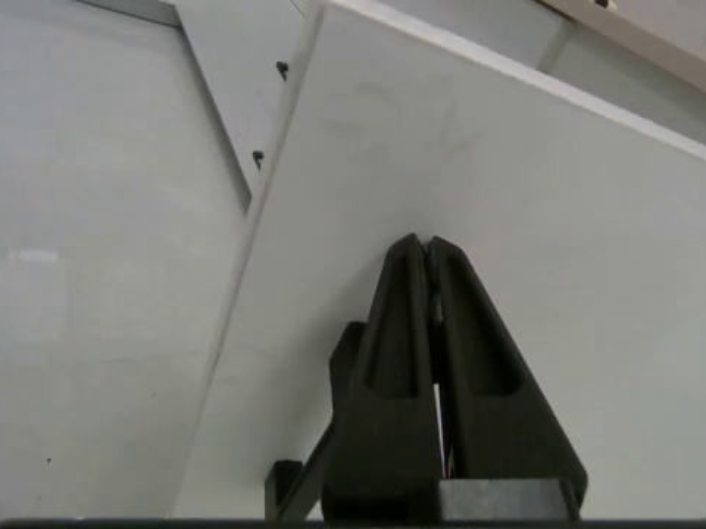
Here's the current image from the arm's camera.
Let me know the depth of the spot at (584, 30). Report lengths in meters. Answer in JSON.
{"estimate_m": 0.435}
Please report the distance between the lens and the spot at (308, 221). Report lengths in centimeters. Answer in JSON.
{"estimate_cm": 11.4}
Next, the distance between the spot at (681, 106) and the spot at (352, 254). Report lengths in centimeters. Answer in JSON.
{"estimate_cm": 37.8}
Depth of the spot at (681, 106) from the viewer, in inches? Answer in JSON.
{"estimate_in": 14.2}
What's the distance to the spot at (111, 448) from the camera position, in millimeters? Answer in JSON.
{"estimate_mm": 695}
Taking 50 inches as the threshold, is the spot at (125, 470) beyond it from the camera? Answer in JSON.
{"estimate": false}
